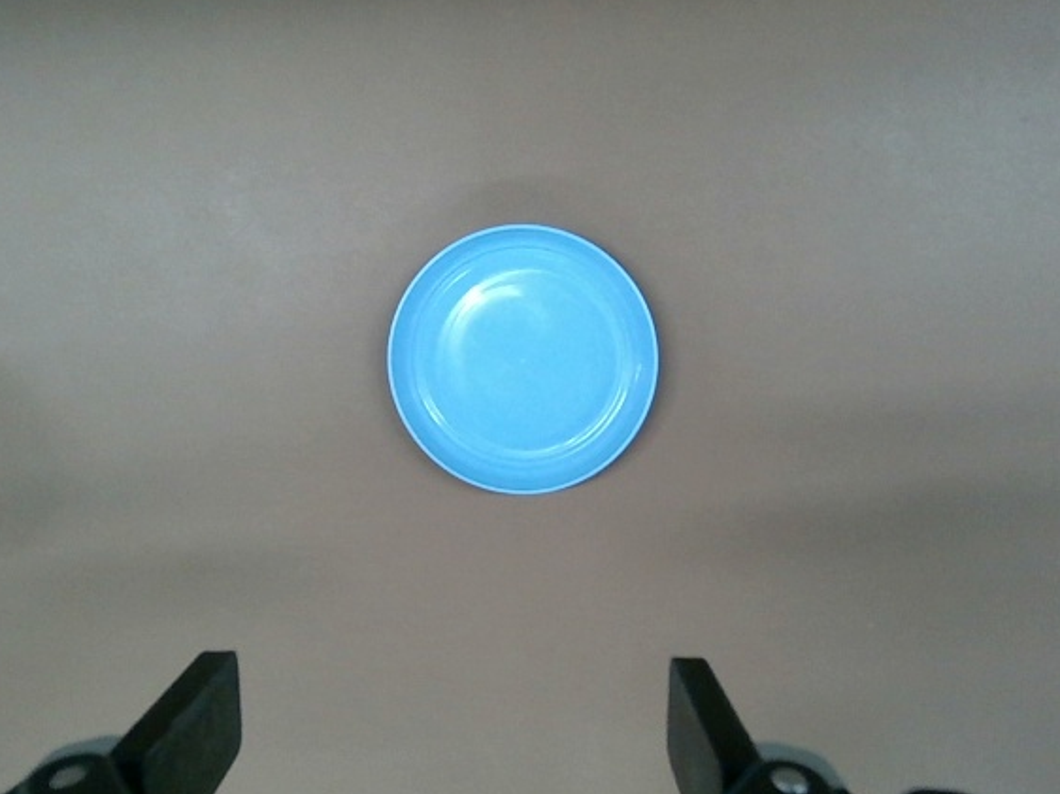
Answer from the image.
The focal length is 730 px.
What does the blue plate seen at (523, 355) measure across?
A) 95mm B) 45mm C) 199mm D) 22mm
Answer: C
Depth reading at the blue plate seen at (523, 355)?
A) 556mm B) 259mm C) 1192mm
Answer: A
